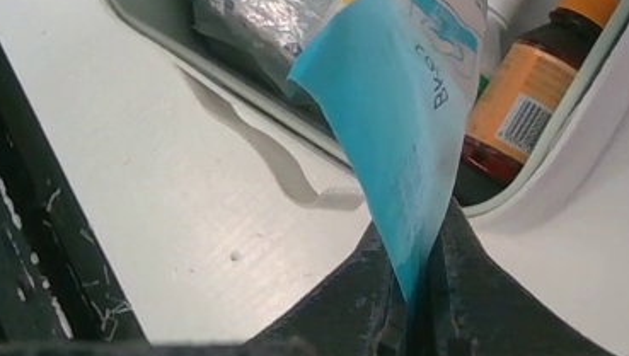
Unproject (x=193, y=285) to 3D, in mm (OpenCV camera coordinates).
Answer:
(-65, 59, 427)

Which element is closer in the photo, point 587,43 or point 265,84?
point 587,43

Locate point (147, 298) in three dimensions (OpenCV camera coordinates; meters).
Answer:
(-0.091, 0.067, 0.437)

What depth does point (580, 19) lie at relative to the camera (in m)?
0.309

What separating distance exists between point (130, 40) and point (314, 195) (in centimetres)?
16.6

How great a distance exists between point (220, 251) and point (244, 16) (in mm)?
130

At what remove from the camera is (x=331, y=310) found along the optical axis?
90mm

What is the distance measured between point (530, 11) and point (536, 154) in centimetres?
11.3

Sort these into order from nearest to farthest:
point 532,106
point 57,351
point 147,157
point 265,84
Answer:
point 57,351 < point 532,106 < point 265,84 < point 147,157

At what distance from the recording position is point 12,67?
51.5 cm

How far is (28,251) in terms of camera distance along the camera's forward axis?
18.97 inches

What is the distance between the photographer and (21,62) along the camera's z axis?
0.513 metres

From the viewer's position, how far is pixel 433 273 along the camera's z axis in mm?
101

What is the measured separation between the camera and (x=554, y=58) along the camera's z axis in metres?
0.302

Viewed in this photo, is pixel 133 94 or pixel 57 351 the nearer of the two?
pixel 57 351

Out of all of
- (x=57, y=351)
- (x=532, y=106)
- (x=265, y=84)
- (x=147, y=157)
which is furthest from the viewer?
(x=147, y=157)

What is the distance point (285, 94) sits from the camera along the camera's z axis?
387mm

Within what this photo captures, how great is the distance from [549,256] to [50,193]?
0.318 m

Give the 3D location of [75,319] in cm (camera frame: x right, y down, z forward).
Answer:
(-13.7, 8.2, 46.3)

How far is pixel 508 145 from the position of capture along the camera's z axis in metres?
0.303

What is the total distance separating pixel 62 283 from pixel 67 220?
0.127 feet

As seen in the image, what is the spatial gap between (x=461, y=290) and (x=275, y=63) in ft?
0.986
